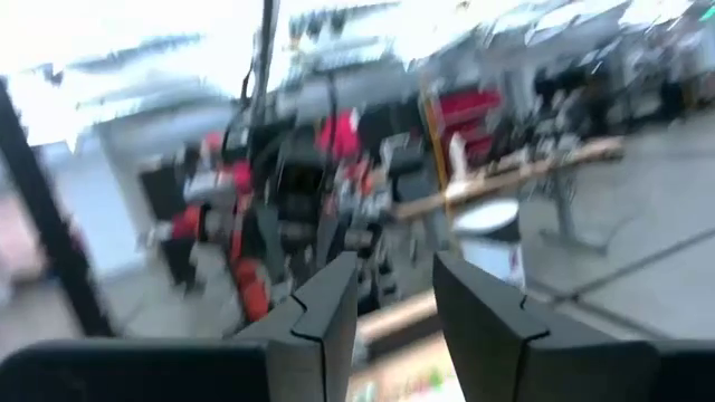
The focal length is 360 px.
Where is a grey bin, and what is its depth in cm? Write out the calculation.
Pixel: (485, 228)
Opposite edges: (461, 249), (520, 244)
Span in pixels = sqrt((520 - 461)^2 + (249 - 244)^2) = 59 px
Physical span ≈ 37.4 cm
Distance = focal length * physical span / span in pixels = 360 * 37.4 / 59 = 228.2 cm
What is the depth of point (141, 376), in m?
0.035
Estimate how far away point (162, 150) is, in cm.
478.9
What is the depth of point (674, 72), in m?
4.970
